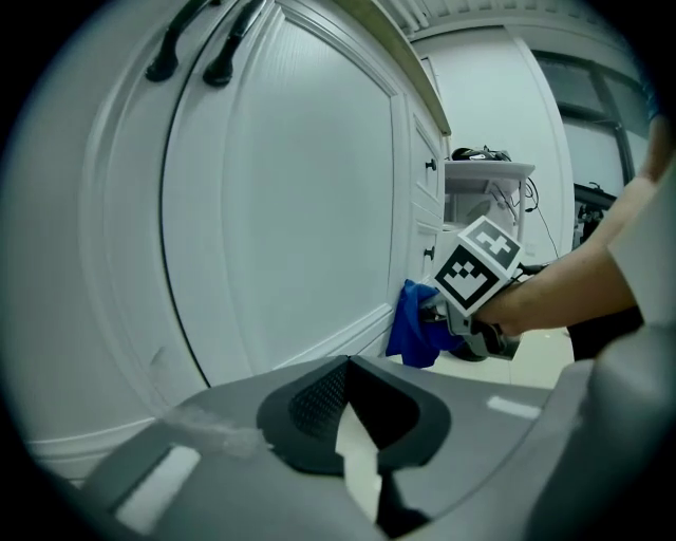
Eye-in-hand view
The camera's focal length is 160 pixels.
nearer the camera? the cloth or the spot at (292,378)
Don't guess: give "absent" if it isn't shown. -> spot at (292,378)
